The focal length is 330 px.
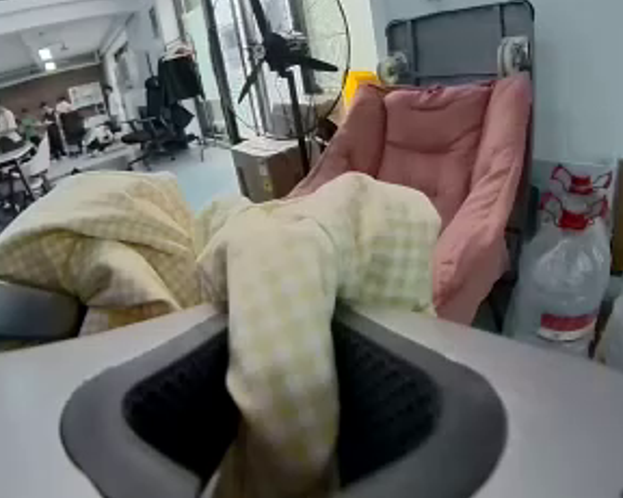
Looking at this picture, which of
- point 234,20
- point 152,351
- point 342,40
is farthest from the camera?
point 234,20

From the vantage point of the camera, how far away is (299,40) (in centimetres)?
123.8

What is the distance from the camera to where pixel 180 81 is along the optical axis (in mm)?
3650

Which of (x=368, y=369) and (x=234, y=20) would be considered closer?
(x=368, y=369)

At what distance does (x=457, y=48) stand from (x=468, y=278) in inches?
41.04

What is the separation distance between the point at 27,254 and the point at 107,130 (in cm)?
532.7

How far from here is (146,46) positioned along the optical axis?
13.043ft

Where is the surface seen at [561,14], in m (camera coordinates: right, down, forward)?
(1.059, -0.845, 0.919)

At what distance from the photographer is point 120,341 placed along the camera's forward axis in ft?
0.268

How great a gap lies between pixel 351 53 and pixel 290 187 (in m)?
1.146

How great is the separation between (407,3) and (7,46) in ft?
19.207

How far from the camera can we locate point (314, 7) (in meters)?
2.087

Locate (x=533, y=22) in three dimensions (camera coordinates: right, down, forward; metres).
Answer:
(0.858, -0.757, 0.889)

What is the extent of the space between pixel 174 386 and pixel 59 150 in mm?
5834

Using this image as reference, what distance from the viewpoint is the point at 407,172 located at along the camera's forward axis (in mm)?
1111

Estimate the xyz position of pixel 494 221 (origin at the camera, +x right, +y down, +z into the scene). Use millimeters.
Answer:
(413, -41, 708)

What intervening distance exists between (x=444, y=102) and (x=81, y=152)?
531.3 centimetres

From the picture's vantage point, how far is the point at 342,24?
1.975 meters

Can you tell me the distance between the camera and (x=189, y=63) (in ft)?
11.747

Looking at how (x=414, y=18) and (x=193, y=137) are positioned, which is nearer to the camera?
(x=414, y=18)

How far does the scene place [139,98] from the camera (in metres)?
4.151

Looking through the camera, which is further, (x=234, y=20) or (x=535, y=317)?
(x=234, y=20)

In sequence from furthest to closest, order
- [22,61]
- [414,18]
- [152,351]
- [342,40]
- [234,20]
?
[22,61] > [234,20] > [342,40] > [414,18] > [152,351]
